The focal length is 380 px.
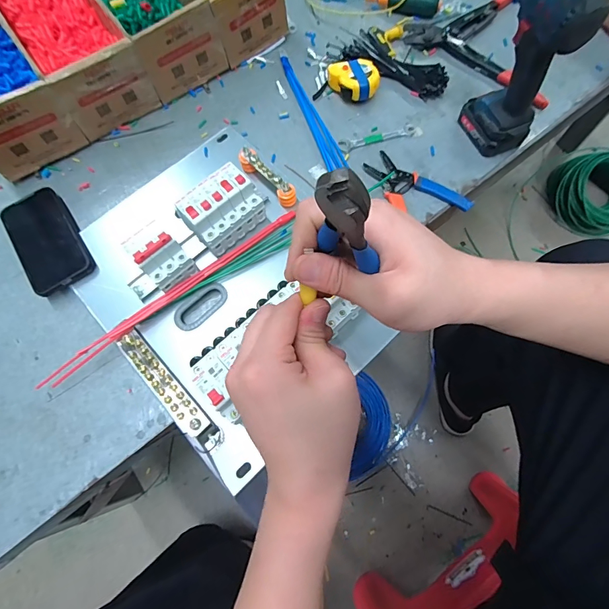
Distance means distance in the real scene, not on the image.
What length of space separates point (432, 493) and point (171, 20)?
98.5cm

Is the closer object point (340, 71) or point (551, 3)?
point (551, 3)

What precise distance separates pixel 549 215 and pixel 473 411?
0.662m

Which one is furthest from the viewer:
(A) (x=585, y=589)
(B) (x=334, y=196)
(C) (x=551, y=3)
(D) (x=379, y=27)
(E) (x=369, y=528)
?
(E) (x=369, y=528)

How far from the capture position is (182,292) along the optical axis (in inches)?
20.00

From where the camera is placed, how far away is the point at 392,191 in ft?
1.829

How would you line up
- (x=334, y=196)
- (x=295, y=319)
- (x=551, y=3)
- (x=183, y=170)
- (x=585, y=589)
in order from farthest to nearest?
1. (x=183, y=170)
2. (x=551, y=3)
3. (x=585, y=589)
4. (x=295, y=319)
5. (x=334, y=196)

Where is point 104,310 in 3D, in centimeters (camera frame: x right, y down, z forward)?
(-26.3, 0.7, 51.3)

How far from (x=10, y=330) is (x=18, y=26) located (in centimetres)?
49.2

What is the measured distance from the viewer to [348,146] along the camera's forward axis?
23.26 inches

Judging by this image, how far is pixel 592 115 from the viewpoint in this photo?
1060 mm

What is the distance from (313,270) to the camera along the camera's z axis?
0.794 feet

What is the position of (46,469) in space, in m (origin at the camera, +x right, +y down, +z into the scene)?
(-0.300, 0.193, 0.459)

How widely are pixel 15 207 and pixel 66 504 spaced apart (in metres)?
0.420

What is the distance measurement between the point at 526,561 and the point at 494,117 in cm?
55.9

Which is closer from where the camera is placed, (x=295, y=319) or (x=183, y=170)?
(x=295, y=319)

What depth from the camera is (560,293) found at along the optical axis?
25.1 centimetres

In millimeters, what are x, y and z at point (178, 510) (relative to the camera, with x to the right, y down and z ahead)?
(-269, 444, 836)

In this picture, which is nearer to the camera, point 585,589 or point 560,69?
point 585,589

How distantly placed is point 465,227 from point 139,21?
2.919ft

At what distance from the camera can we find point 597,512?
358mm

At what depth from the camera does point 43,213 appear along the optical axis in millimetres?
569

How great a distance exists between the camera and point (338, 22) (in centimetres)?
69.2
